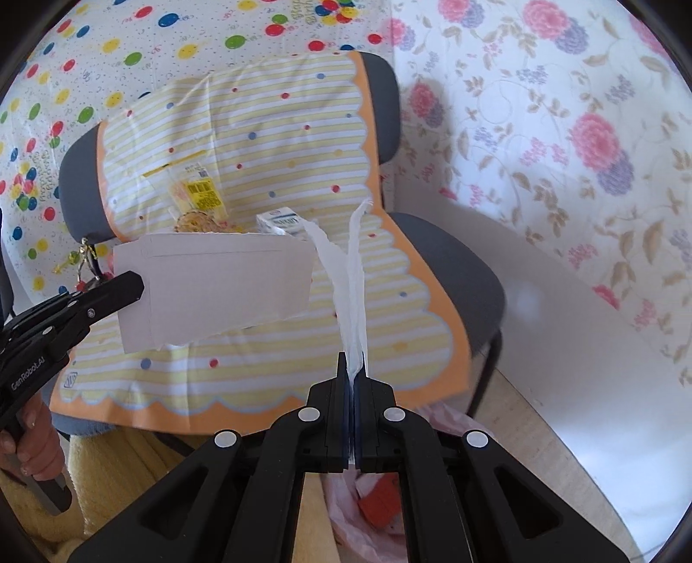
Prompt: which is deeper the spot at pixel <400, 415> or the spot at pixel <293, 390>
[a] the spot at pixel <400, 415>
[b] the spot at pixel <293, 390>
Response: b

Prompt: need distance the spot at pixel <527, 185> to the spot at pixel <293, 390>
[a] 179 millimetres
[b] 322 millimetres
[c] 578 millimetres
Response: c

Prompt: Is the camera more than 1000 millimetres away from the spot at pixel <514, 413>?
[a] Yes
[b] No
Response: b

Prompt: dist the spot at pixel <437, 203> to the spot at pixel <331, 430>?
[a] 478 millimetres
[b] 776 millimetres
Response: b

